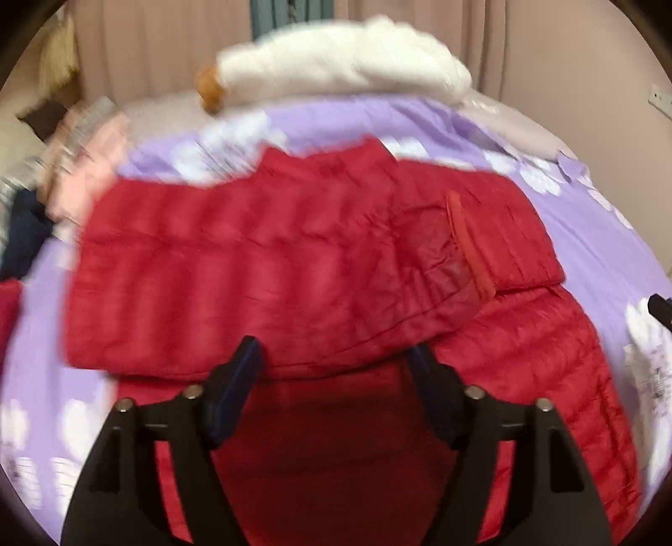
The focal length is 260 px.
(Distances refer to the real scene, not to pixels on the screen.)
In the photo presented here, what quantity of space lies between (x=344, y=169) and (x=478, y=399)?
0.291 meters

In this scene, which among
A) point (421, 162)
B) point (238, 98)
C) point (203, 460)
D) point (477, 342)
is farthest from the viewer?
point (238, 98)

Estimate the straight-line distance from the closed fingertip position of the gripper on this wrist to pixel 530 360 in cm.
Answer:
14.2

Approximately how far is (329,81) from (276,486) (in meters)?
0.560

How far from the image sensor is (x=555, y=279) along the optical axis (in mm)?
179

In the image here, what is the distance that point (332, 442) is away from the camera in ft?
0.374

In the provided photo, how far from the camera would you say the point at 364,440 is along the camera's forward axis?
0.377 feet

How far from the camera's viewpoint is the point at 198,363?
11.8 centimetres

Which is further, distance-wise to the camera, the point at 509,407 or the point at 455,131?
the point at 455,131

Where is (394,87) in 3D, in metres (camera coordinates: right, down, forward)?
(0.112, -0.363, 0.396)

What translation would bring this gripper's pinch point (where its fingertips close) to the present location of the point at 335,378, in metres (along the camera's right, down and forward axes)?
(0.000, 0.023, 0.008)

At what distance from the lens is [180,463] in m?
0.044

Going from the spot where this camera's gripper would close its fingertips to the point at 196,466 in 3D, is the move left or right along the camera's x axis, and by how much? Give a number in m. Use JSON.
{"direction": "left", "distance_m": 0.035}

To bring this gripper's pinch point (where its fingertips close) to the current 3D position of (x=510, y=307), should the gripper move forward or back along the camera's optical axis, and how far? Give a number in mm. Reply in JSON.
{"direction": "forward", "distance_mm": 44}

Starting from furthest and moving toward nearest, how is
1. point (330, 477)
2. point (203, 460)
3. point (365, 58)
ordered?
point (365, 58), point (330, 477), point (203, 460)

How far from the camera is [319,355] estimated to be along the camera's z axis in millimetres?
133

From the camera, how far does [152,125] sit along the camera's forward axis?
0.513 metres

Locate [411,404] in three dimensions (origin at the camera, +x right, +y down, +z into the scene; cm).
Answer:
(4.2, 7.3, 12.9)

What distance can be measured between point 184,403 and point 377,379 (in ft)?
0.344

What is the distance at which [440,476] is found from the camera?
3.82 inches

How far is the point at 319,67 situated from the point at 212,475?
0.553 m

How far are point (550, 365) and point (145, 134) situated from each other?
0.860 metres

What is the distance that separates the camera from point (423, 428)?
0.119 m

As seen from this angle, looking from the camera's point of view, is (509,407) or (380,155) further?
(380,155)

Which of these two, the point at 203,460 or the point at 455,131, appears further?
the point at 455,131

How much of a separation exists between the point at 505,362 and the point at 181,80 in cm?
145.1

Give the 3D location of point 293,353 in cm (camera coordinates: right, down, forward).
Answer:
(-2.3, 4.2, 13.2)
